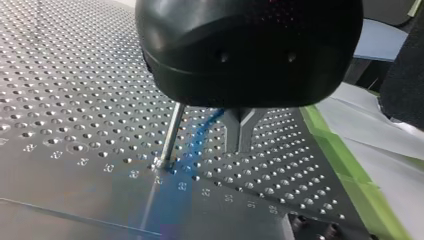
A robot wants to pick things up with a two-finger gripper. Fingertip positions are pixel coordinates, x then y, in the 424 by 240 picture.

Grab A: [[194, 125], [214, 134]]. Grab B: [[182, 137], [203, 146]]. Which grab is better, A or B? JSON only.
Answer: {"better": "A", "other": "misses"}

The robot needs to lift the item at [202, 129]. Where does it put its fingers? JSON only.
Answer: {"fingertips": [[192, 124], [216, 134]]}

